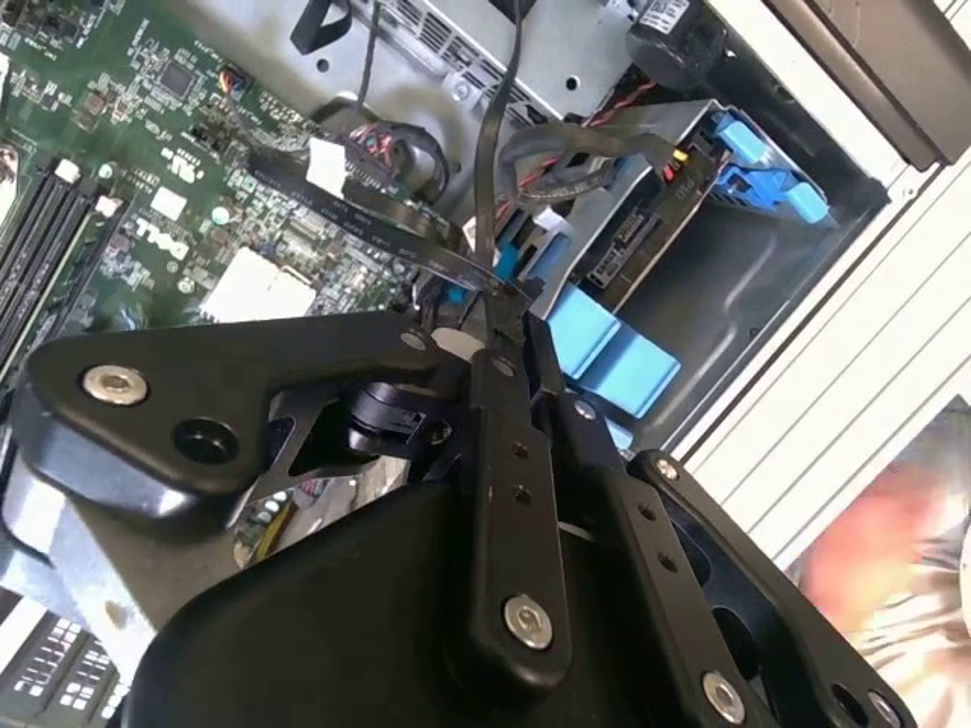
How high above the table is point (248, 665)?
Measured up from the table, point (248, 665) is at 294 mm.
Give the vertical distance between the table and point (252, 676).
Point (252, 676) is 295 mm above the table.
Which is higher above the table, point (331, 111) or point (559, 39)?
Of point (331, 111) and point (559, 39), point (559, 39) is higher.
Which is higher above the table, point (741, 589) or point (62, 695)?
The one that's higher is point (741, 589).
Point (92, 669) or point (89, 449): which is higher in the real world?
The one that's higher is point (89, 449).
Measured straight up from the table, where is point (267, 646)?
Point (267, 646) is 291 mm above the table.
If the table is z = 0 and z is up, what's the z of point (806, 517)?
Measured up from the table, point (806, 517) is at 0 mm.
